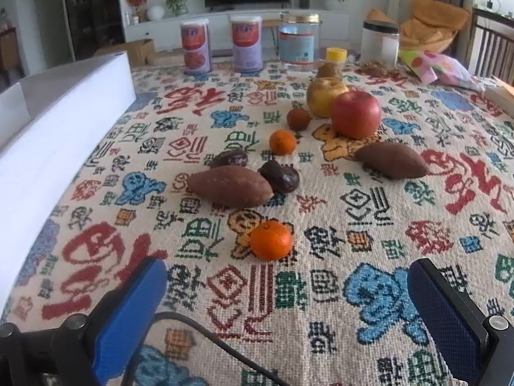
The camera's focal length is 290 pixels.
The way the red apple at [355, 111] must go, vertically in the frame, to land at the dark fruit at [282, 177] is down.
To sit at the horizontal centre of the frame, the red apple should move left.
